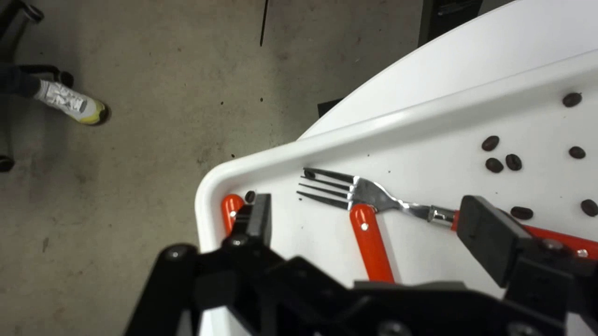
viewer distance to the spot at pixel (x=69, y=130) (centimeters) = 133
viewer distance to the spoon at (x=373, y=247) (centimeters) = 23
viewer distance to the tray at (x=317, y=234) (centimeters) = 26
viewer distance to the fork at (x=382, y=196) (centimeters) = 25
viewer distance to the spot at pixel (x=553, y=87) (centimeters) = 22
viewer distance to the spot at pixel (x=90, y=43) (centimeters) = 140
